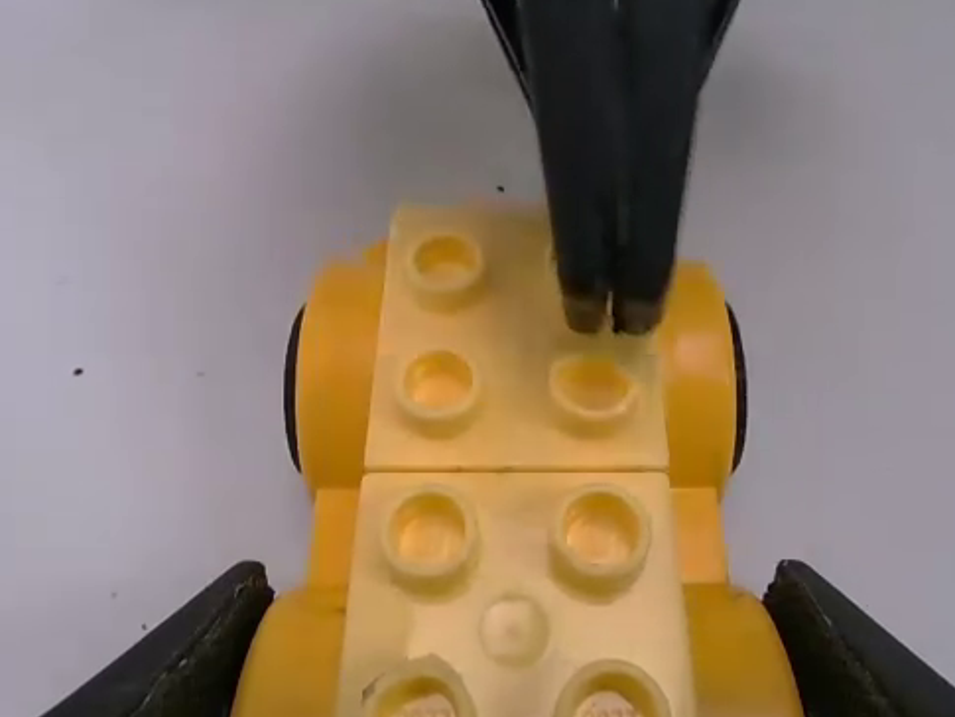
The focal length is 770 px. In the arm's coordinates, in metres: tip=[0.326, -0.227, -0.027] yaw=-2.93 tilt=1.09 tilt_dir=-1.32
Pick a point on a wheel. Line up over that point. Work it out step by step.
Wheel: at (739, 385)
Spot straight below the gripper: (508, 609)
Error right in the image ~ 0.031 m
Error up in the image ~ 0.024 m
Image right, in the arm's axes = (cos(yaw), sin(yaw)) = (cos(-2.93), sin(-2.93)) = (-0.978, -0.210)
Image up, in the arm's axes = (-sin(yaw), cos(yaw)) = (0.210, -0.978)
Move = error right * image right + error up * image up = 0.031 * (-0.978, -0.210) + 0.024 * (0.210, -0.978) = (-0.025, -0.030) m
Target = tip + move = (0.326, -0.227) + (-0.025, -0.030) = (0.301, -0.257) m
Length of the move = sqrt((-0.025)**2 + (-0.030)**2) = 0.039 m
Already lined up (within 0.02 m)? 0.039 >= 0.02, so no
